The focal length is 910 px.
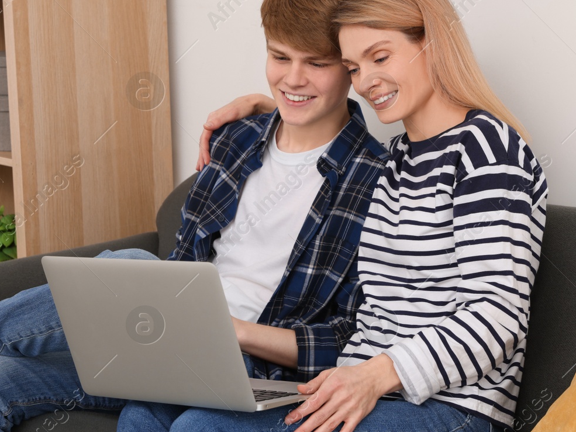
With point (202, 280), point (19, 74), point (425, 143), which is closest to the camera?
point (202, 280)

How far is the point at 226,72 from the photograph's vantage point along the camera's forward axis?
2396mm

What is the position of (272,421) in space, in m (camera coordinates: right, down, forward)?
(-0.02, 0.30, 1.31)

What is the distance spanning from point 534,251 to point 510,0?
0.59 metres

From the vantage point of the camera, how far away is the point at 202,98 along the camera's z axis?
2470mm

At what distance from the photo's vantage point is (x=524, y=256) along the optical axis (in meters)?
1.32

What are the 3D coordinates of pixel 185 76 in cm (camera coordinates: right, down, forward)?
(-28, -39, 250)

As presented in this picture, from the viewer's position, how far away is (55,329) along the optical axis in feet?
5.27

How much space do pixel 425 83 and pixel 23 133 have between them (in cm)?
111

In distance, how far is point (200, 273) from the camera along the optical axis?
123 centimetres

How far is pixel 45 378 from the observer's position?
1609 mm

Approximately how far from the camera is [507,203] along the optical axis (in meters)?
1.33

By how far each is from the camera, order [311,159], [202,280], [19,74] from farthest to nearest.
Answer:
[19,74], [311,159], [202,280]

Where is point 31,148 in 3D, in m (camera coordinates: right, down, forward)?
(-0.62, -0.16, 2.19)

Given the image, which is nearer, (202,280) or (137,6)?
(202,280)

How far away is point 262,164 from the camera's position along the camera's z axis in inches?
71.9

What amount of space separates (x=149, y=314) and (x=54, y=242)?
3.49 ft

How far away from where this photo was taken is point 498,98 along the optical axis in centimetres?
164

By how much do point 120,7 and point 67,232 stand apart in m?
0.60

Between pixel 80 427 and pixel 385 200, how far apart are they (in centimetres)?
66

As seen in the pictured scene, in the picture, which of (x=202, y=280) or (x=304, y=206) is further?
(x=304, y=206)

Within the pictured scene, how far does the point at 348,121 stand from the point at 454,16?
1.13 ft

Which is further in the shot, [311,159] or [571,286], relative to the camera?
[311,159]
